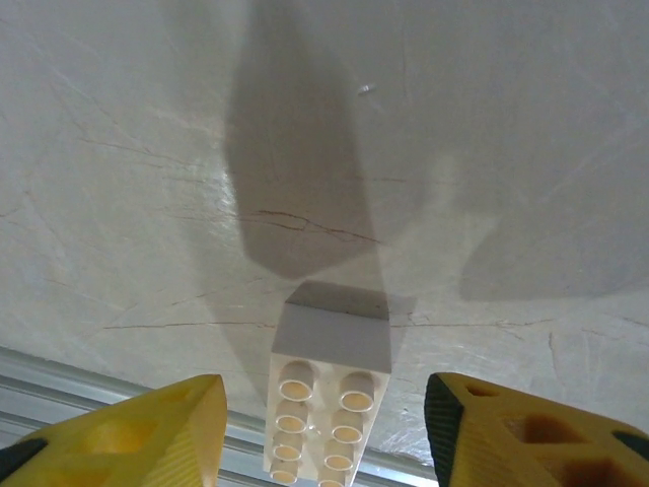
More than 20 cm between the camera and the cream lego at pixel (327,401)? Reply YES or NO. NO
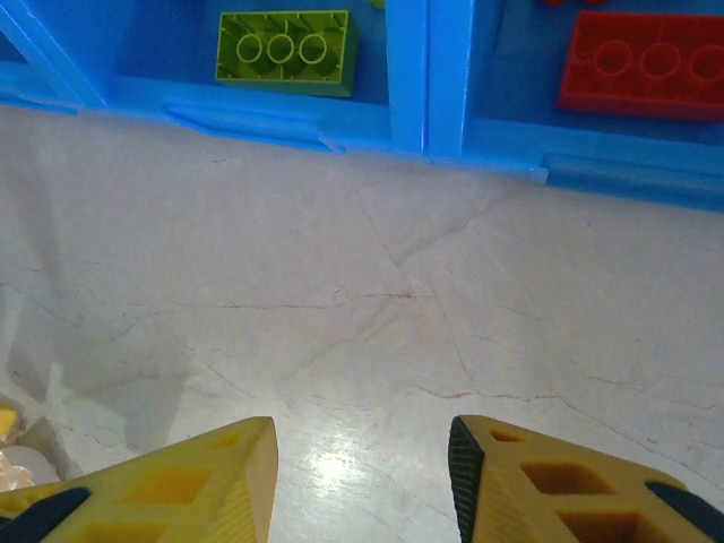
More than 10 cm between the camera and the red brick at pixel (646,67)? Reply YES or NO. YES
